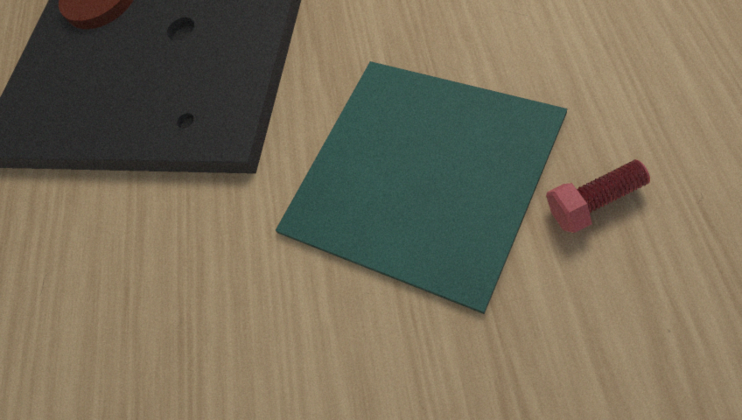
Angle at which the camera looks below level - 61 degrees
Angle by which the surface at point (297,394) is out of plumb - 90 degrees
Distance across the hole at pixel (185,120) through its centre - 0.4 inches
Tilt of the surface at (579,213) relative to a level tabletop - 60 degrees
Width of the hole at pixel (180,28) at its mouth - 0.7 inches
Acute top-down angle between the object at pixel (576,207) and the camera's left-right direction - 23 degrees
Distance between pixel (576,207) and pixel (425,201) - 2.6 inches
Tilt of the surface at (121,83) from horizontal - 0 degrees
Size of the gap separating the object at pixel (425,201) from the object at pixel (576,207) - 0.3 inches
